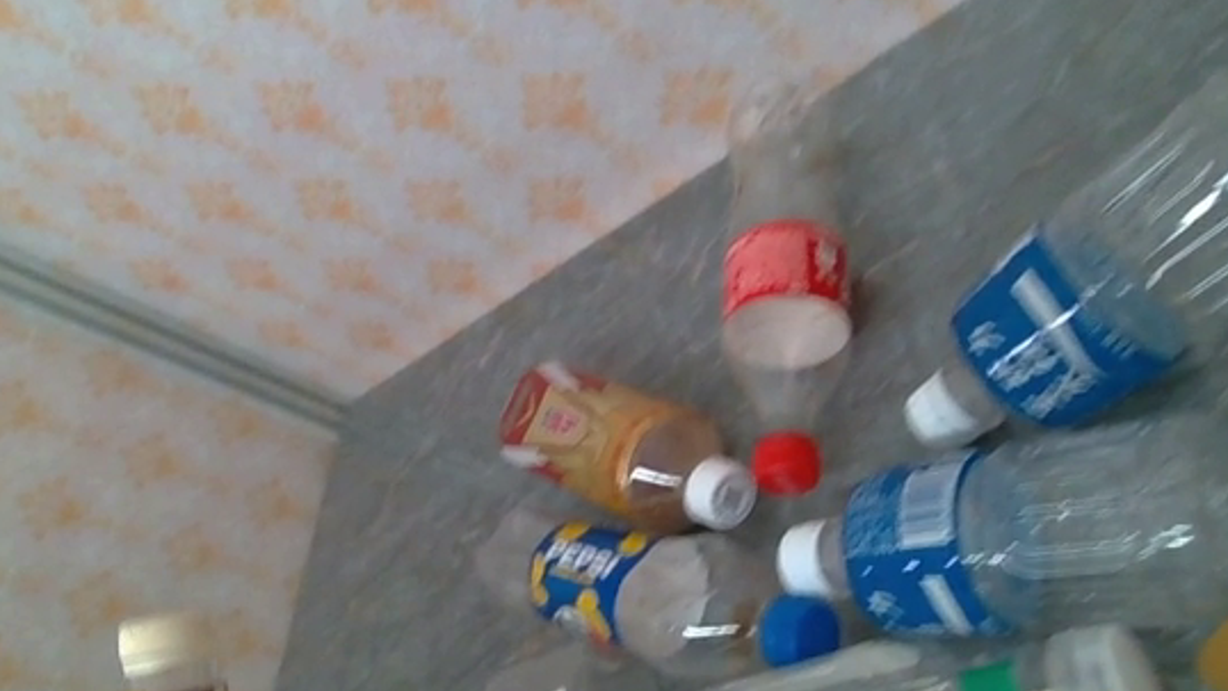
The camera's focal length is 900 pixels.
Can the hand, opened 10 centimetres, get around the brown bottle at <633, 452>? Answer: yep
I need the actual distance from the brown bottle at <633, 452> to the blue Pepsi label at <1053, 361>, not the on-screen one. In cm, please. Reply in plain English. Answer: They're about 20 centimetres apart.
